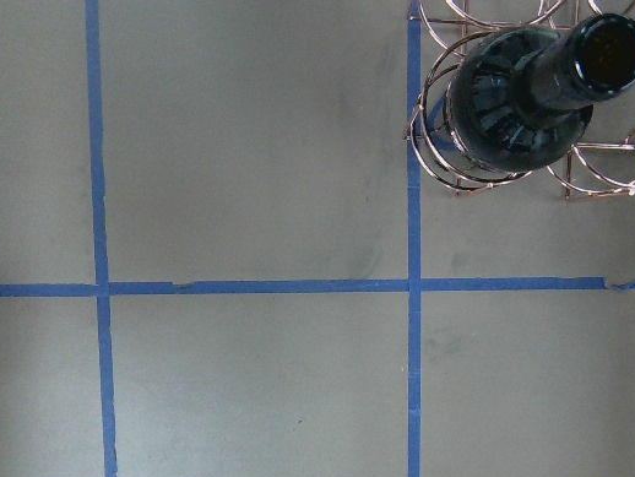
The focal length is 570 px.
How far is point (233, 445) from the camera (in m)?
0.457
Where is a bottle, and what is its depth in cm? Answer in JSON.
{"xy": [524, 91], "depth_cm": 24.0}
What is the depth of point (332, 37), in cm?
43.0
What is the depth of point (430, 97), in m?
0.437
